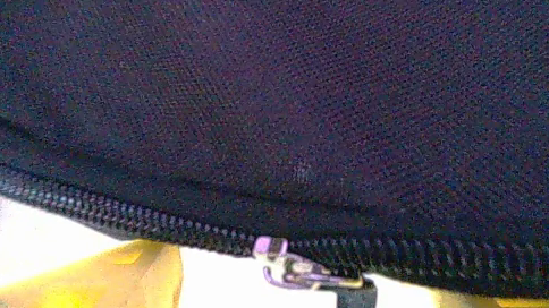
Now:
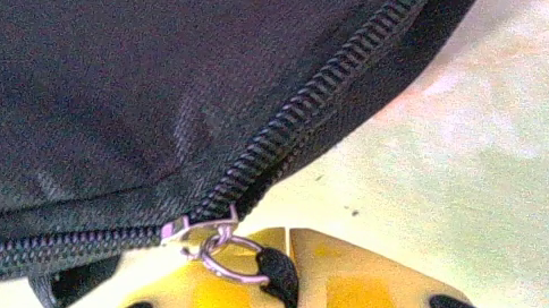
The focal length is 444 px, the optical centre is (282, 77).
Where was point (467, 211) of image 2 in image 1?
out of view
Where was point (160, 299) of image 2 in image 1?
on the gripper
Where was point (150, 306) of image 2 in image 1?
on the gripper
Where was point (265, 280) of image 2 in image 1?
on the gripper
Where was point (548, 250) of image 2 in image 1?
out of view
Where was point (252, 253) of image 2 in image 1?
on the gripper
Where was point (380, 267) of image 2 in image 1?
on the gripper
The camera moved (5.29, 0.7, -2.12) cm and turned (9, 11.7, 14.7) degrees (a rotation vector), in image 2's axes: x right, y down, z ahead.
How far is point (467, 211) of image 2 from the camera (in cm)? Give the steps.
In image 1: out of view, so can't triangulate
Depth ≈ 14.4 cm
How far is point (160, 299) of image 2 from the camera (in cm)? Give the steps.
In image 1: it moves with the camera, so can't triangulate
Depth ≈ 6.4 cm
